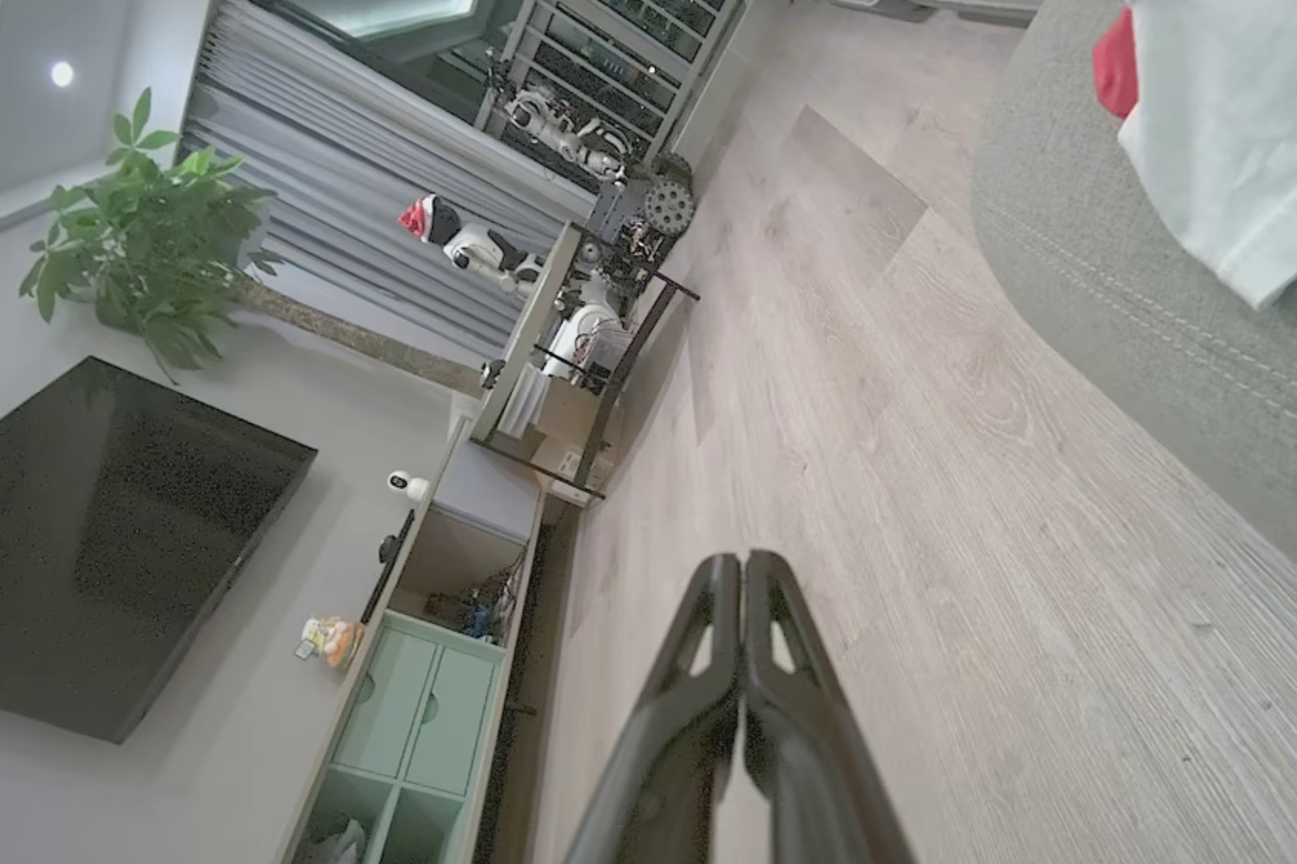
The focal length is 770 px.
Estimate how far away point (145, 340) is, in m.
2.614
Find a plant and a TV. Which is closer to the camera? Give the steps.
Plant: pixel (148, 246), depth: about 271.2 cm
TV: pixel (19, 546), depth: about 180.7 cm
Depths: 180.7 < 271.2
Closer: TV
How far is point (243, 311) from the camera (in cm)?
297.1
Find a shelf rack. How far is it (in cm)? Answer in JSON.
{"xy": [586, 331], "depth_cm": 310.1}
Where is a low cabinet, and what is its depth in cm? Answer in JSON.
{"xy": [401, 717], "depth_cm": 174.7}
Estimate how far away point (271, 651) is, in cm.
201.4
